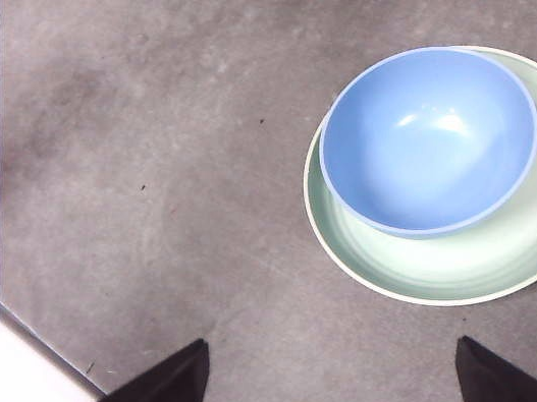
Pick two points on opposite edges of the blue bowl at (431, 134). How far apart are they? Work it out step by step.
Real size ~ 13.4 cm
Edges: (355, 214), (503, 66)
Size in pixels = sqrt((503 - 355)**2 + (214 - 66)**2) = 209 px
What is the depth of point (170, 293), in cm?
36.8
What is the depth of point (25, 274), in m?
0.41
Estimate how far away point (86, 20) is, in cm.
52.0
